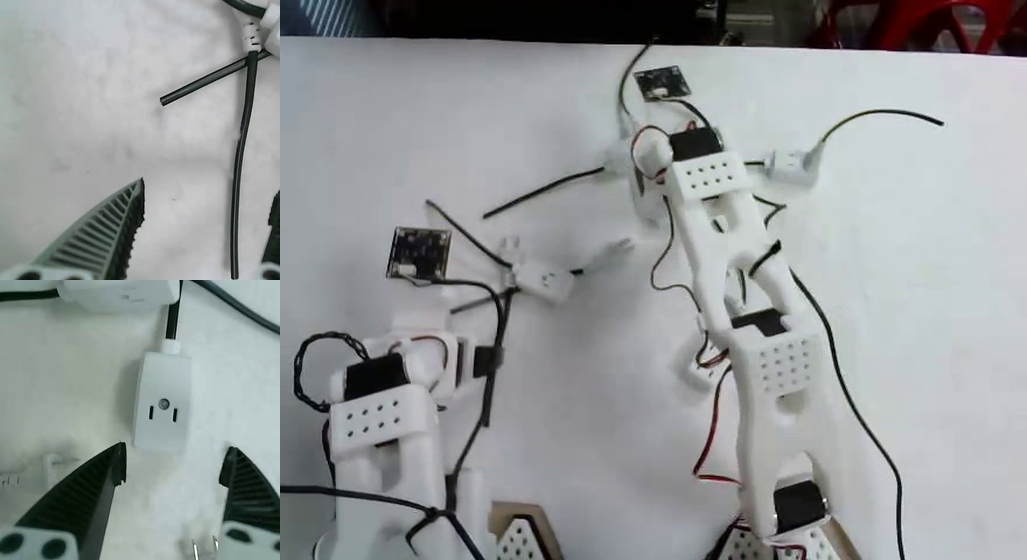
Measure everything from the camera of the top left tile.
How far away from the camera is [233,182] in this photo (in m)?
0.14

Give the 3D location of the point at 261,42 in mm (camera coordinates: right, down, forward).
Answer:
(60, -48, 129)

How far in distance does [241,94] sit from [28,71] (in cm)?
11.8

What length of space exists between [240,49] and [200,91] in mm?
29

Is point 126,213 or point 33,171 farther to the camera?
point 33,171

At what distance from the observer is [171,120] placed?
0.14m

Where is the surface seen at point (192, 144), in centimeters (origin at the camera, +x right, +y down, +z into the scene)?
(2.9, 0.2, 14.3)

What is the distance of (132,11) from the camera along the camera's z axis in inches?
5.57

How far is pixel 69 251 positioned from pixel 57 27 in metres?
0.12

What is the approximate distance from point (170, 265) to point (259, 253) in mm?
49

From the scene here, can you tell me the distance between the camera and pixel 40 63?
15.2cm

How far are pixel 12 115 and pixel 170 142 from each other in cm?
9.2

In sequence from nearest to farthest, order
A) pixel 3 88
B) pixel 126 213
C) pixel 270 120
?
pixel 126 213
pixel 270 120
pixel 3 88

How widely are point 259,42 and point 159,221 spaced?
0.352 feet

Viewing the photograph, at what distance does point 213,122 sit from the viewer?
14.0 cm

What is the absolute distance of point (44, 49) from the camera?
0.495 ft

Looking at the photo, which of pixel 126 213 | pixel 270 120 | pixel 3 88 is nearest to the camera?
pixel 126 213

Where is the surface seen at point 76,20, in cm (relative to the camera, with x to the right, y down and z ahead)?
(-3.5, -6.5, 14.7)

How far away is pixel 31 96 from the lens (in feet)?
0.51

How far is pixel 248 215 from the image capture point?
14.2cm

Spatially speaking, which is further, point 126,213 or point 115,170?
point 115,170

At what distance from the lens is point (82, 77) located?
0.488 feet
